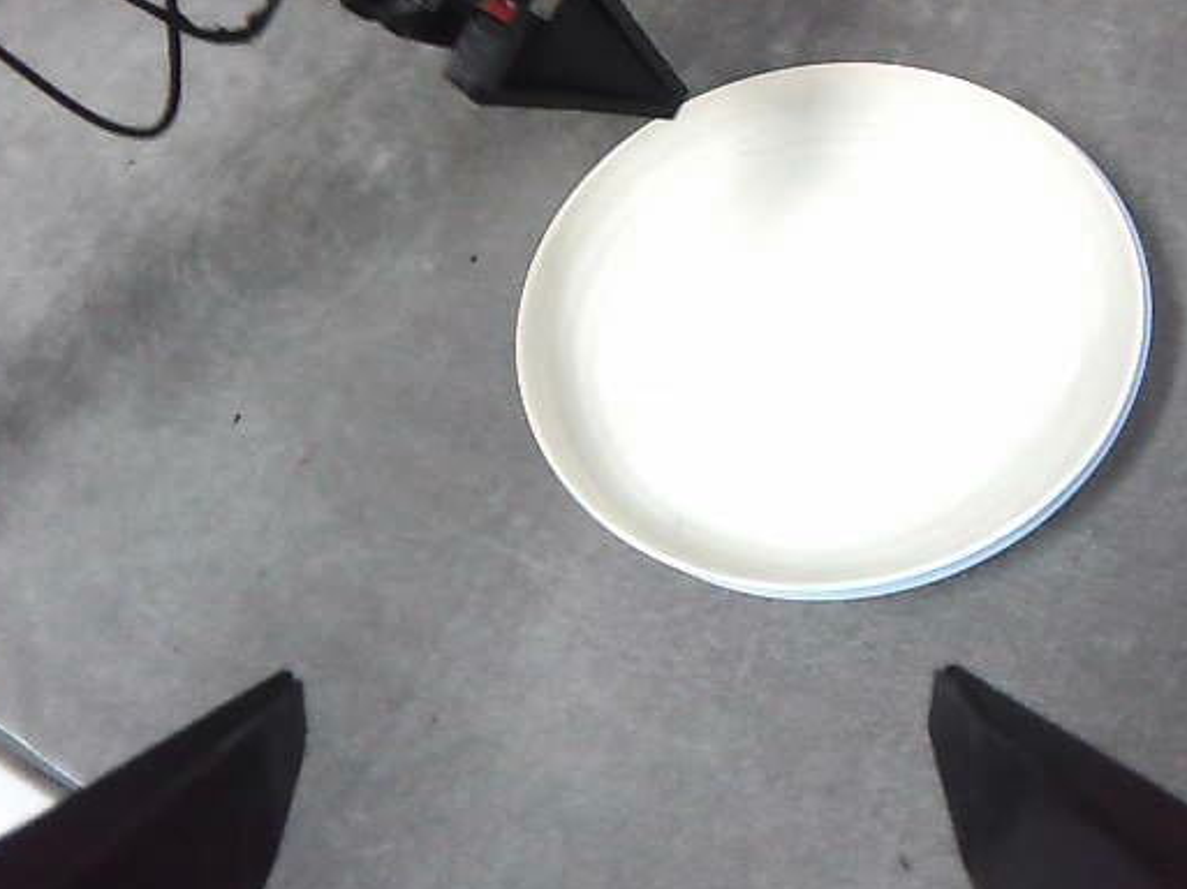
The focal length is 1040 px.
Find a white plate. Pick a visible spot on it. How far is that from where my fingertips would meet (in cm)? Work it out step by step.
Where the fingertips would meet: pixel (626, 703), depth ~ 12.3 cm
White plate: pixel (834, 322), depth ~ 37.7 cm
Ahead = object depth - fingertip depth = 37.7 - 12.3 = 25.4 cm
Right of the fingertips ~ 7.7 cm
Down from the fingertips ~ -7.7 cm
Straight-line distance = sqrt(ahead**2 + right**2 + down**2) = sqrt(25.4**2 + 7.7**2 + (-7.7)**2) = 27.6 cm
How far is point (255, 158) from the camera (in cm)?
50.4
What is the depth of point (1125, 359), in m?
0.321
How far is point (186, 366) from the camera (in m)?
0.464
